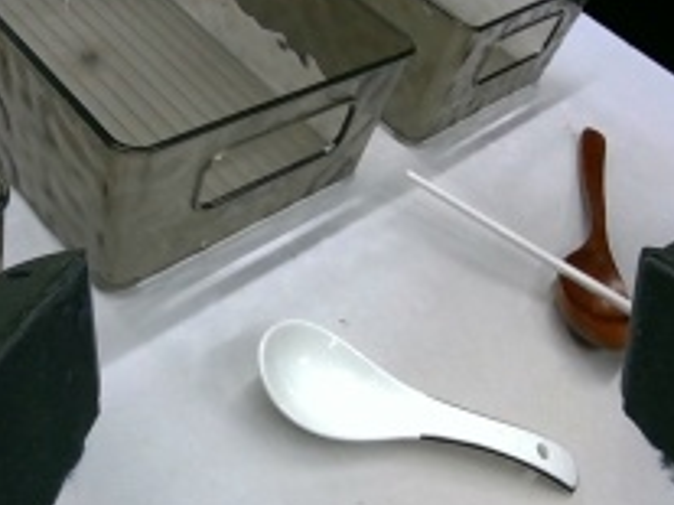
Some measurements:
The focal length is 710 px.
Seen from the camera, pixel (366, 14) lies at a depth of 31.7 cm.
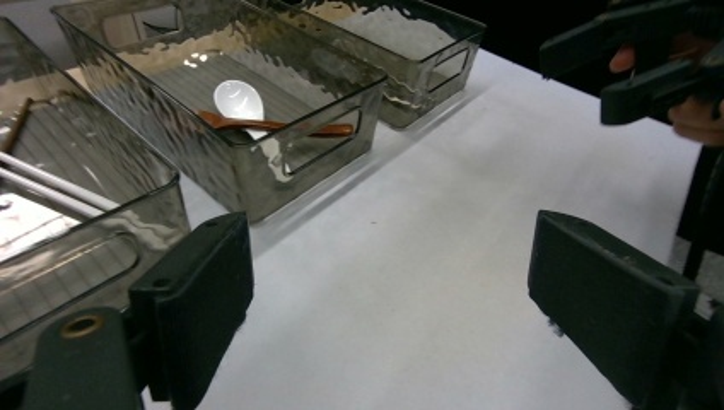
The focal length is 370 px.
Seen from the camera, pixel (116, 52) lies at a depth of 37.2 cm.
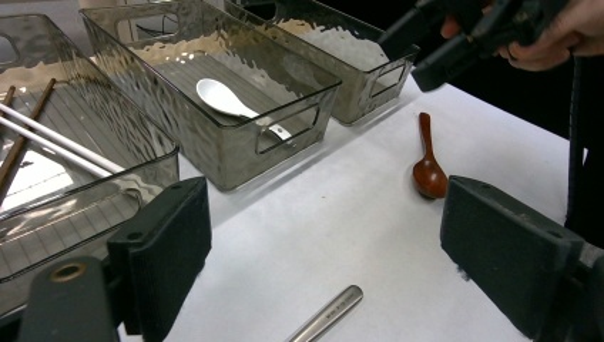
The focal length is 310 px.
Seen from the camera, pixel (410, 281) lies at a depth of 25.7 cm.
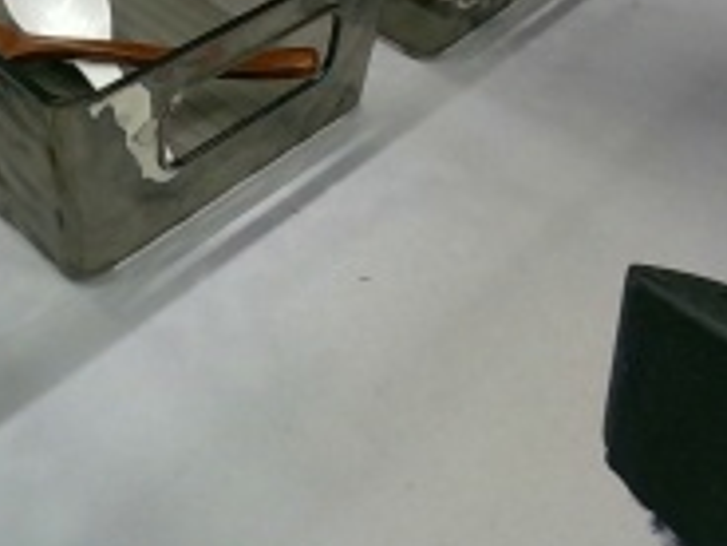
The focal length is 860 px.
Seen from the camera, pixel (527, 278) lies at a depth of 31.2 cm.
